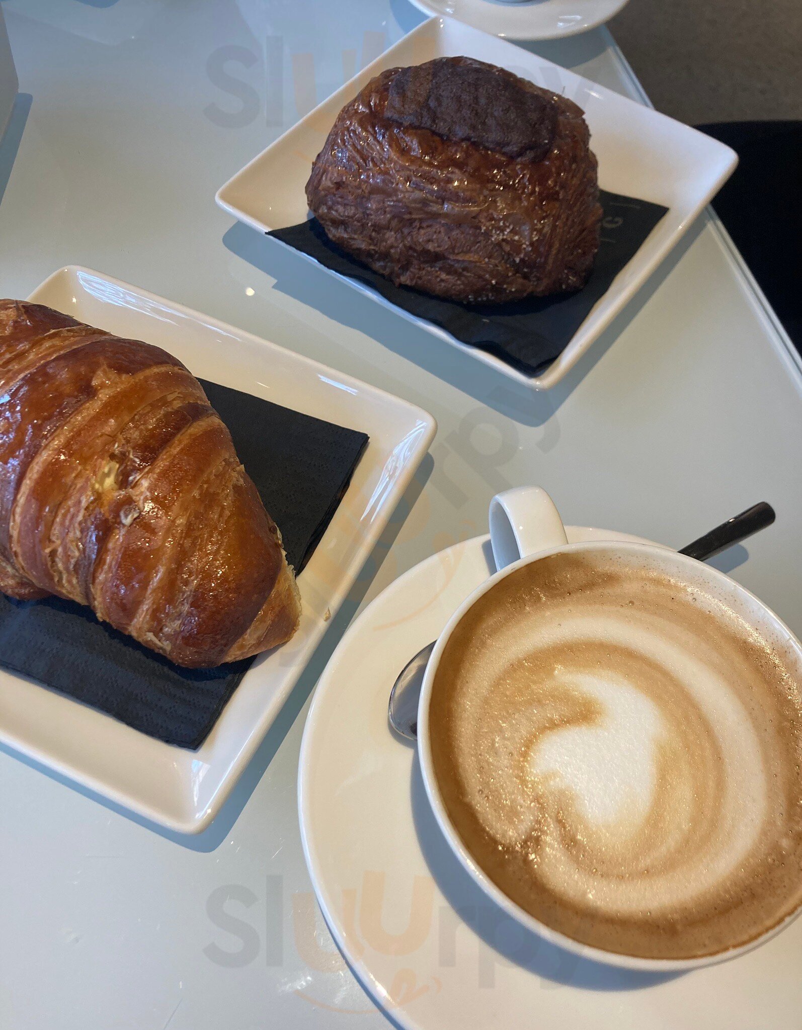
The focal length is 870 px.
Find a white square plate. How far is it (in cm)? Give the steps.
Location: (617, 145)
Edges: (245, 166), (720, 186)
Apparent size = √((720 − 245)² + (186 − 166)²) = 475 px
Actual size ≈ 19.5 cm
Depth = focal length × actual size ÷ apparent size = 870 × 19.5 ÷ 475 = 35.7 cm
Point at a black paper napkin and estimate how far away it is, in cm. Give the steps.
Location: (515, 319)
Edges: (268, 233), (608, 285)
Apparent size = √((608 − 268)² + (285 − 233)²) = 344 px
Actual size ≈ 12.7 cm
Depth = focal length × actual size ÷ apparent size = 870 × 12.7 ÷ 344 = 32.1 cm
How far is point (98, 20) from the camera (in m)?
0.423
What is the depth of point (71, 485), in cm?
24.7
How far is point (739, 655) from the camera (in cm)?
21.7
